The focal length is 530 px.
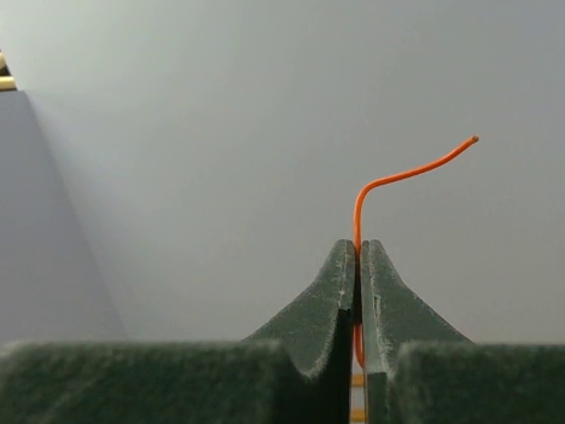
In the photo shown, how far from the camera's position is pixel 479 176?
2.158 ft

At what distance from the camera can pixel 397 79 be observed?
2.201 ft

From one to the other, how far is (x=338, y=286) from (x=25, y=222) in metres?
1.00

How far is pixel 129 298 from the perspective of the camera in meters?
1.04

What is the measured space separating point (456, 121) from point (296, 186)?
0.26 m

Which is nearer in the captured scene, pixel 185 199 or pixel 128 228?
pixel 185 199

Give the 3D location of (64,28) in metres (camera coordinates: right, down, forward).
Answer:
(-0.357, -0.306, 0.924)

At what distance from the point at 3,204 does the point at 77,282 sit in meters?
0.19

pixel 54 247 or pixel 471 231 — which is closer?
pixel 471 231

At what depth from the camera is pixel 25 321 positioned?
954 millimetres

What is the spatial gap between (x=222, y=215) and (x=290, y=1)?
35.0cm

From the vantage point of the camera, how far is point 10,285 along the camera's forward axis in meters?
0.95

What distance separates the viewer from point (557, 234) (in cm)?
63.0

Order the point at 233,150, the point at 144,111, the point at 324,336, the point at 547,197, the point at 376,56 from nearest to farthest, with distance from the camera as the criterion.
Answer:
1. the point at 324,336
2. the point at 547,197
3. the point at 376,56
4. the point at 233,150
5. the point at 144,111

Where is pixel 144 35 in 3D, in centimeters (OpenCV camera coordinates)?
(-21.0, -27.4, 84.6)

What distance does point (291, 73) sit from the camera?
29.20 inches

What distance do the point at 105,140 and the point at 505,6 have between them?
2.235ft

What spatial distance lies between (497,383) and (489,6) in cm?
65.6

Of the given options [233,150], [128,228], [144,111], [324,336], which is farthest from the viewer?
[128,228]

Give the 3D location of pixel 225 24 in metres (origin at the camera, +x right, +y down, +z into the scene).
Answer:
(-0.080, -0.270, 0.769)

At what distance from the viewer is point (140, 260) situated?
3.264 ft

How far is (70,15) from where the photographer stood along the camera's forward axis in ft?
2.98

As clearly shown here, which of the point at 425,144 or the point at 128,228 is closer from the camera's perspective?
the point at 425,144
